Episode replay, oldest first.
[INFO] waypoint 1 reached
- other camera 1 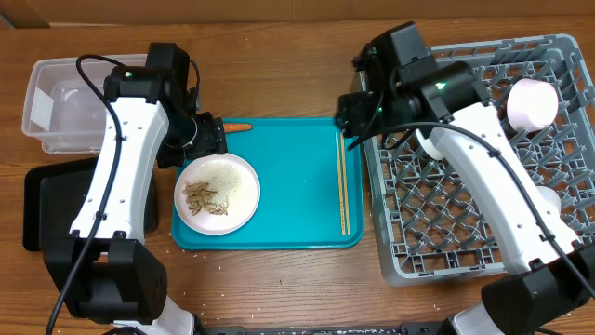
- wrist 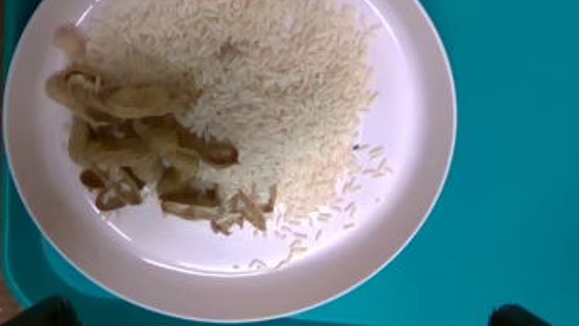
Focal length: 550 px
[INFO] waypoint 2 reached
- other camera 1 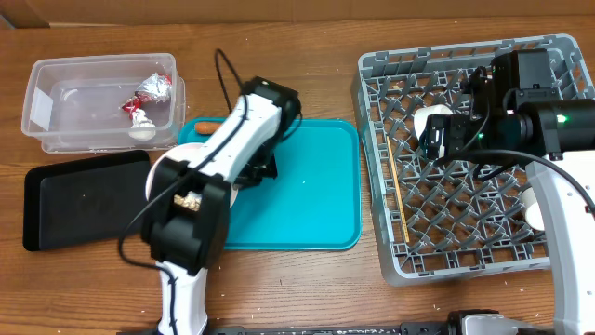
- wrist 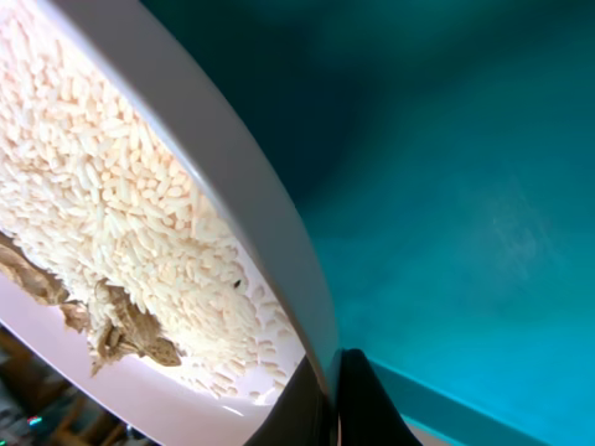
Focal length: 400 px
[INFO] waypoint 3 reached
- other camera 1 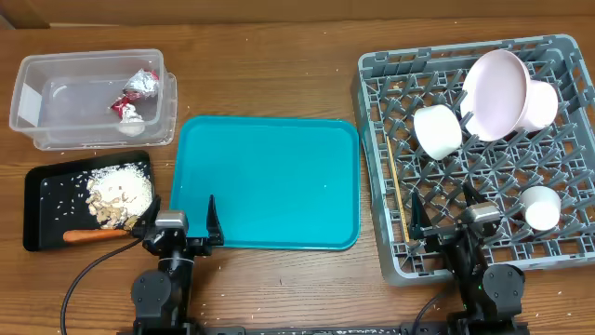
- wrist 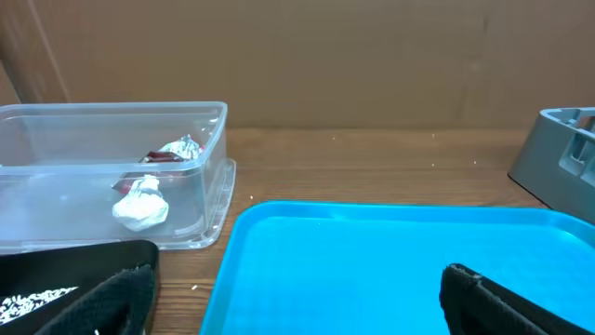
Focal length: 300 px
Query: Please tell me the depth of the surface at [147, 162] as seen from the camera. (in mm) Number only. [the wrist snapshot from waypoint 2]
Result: 102
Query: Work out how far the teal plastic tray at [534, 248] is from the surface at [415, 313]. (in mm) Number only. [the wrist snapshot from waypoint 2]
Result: 61
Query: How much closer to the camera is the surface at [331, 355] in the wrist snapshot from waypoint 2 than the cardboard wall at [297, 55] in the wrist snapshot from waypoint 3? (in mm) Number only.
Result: 469
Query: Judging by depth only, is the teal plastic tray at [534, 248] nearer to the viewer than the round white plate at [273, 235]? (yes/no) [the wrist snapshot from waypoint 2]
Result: No.
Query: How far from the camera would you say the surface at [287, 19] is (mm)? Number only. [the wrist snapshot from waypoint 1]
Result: 215
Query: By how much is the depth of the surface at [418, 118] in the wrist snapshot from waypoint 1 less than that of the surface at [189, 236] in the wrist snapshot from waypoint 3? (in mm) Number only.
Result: 88
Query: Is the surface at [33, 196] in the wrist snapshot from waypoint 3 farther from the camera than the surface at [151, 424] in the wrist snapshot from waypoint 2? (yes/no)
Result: Yes.
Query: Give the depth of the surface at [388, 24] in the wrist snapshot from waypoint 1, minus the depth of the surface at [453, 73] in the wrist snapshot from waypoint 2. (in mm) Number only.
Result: 110
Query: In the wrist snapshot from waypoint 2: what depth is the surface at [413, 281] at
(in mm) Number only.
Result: 160
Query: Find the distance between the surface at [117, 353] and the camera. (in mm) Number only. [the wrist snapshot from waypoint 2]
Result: 159
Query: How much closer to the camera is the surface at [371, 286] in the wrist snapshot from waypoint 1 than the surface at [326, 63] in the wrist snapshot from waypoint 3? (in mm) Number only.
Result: 257
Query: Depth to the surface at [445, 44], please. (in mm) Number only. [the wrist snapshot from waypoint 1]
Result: 237
